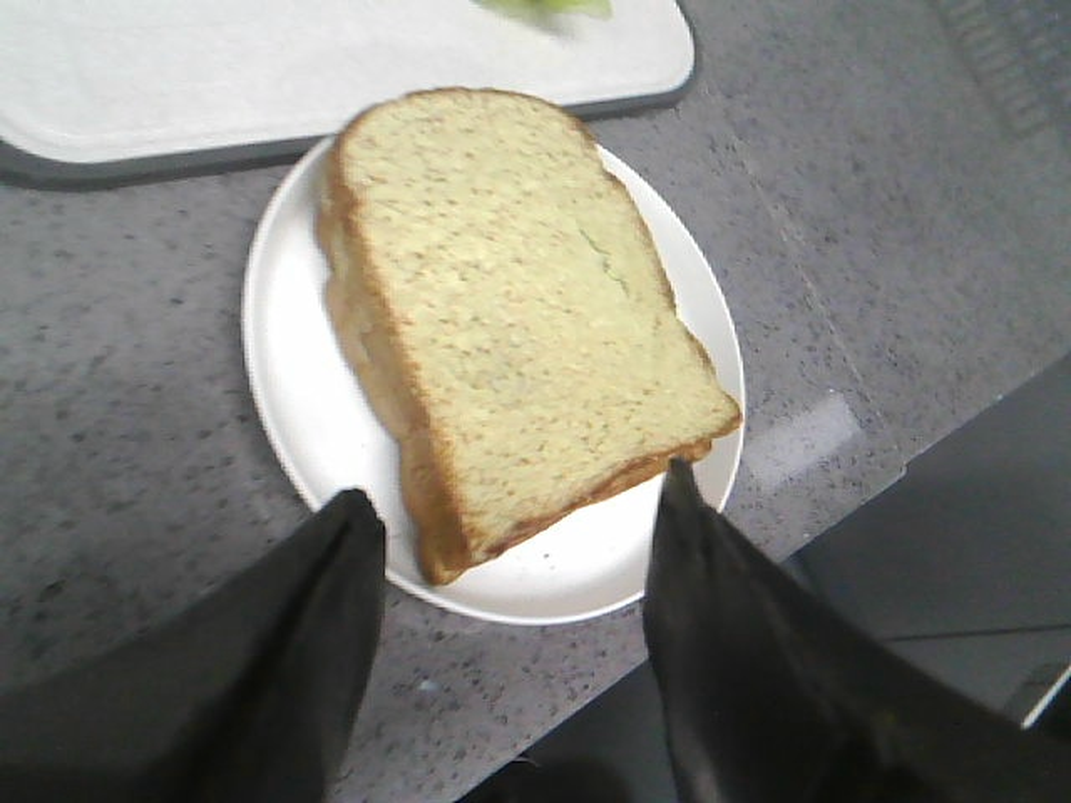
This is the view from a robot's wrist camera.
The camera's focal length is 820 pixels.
the bread at (514, 342) grip opening (mm): 109
the bread at (514, 342) z-depth (mm): 242
the plate at (581, 569) z distance from camera (mm): 271
